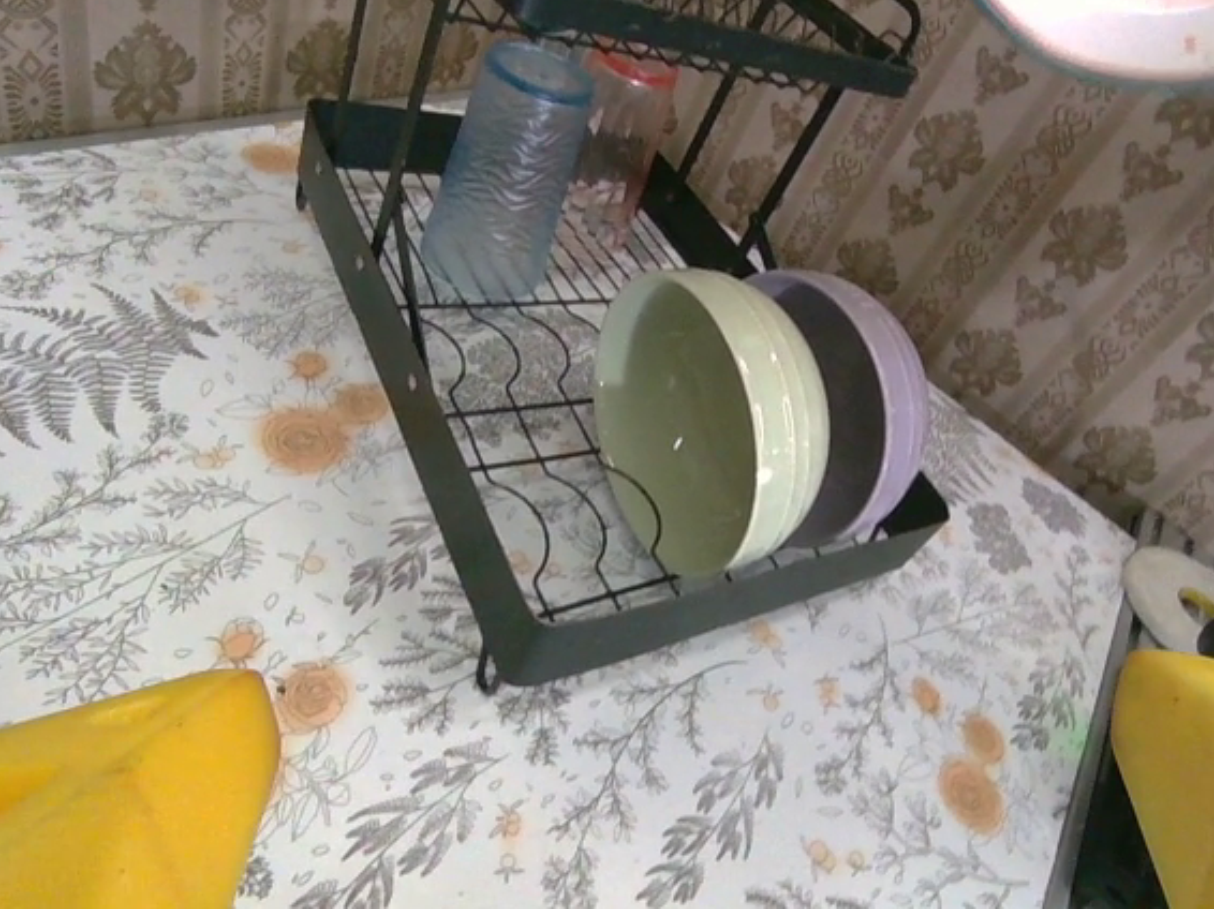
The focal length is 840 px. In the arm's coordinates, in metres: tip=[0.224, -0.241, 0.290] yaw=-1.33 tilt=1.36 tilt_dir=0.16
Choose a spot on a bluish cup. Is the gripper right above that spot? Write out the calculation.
Bluish cup: pixel (505, 170)
Where the gripper would land: below the picture
Error right in the picture ≈ -0.050 m
Error up in the picture ≈ 0.420 m
Picture right, in the arm's axes = (cos(yaw), sin(yaw)) = (cos(-1.33), sin(-1.33)) = (0.238, -0.971)
Picture up, in the arm's axes = (-sin(yaw), cos(yaw)) = (0.971, 0.238)
Move = error right × picture right + error up × picture up = -0.050 × (0.238, -0.971) + 0.420 × (0.971, 0.238) = (0.396, 0.149) m
New position = tip + move = (0.224, -0.241) + (0.396, 0.149) = (0.620, -0.092) m
Length of the move = √(0.396² + 0.149²) = 0.423 m
Lined up (within 0.02 m)? 0.423 ≥ 0.02, so no
